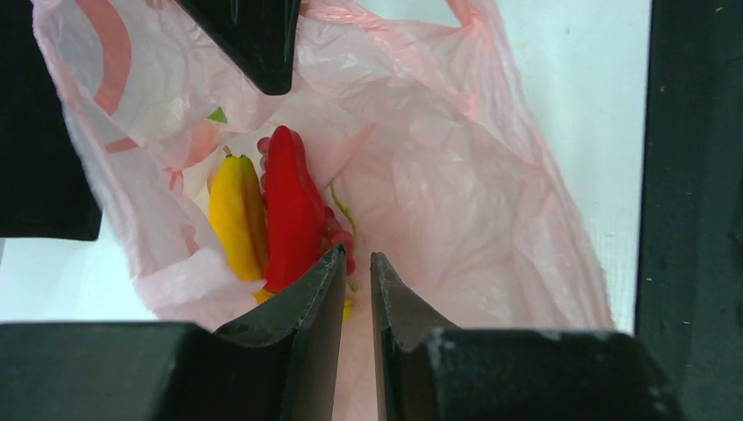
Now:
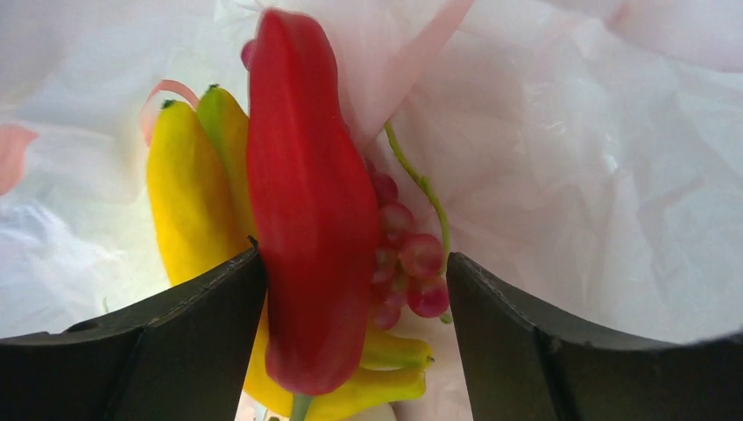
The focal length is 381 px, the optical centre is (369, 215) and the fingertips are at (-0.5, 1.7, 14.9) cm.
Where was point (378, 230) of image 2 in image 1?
[323, 228]
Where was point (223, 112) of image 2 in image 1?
[249, 167]
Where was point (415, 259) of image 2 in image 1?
[339, 241]
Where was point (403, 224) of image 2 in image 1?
[335, 227]
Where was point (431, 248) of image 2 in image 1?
[347, 237]
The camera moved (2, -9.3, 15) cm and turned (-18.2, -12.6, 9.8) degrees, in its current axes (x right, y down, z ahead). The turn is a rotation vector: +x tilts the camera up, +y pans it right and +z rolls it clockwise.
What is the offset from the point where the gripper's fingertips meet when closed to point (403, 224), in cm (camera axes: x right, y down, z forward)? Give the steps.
In image 1: (335, 227)
Lens distortion: small
Without the rotation = (335, 227) rotated by (18.2, 12.6, -9.8) degrees = (412, 101)
Parallax in y = 101 - 224 = -123 px
Pixels from centre = 101 - 215 = -114 px
Depth = (focal length · move down - pixels from centre · move ahead) / parallax = (381 · (-9.3) - (-114) · 15) / (-123) = (-3543.3 - (-1710)) / (-123) = -1833.3 / (-123) = 14.9 cm
Right of the camera = (x - centre x) · depth / focal length = (403 - 369) · 14.9 / 381 = 1.3 cm
Down from the camera = (y - centre y) · depth / focal length = (224 - 215) · 14.9 / 381 = 0.4 cm
From the fingertips = (right, down, depth) - fingertips = (1.3, 0.4, 14.9) - (-0.5, 1.7, 14.9) = (1.8, -1.3, 0.0) cm
If I closed now, would that point be between the fingertips? maybe
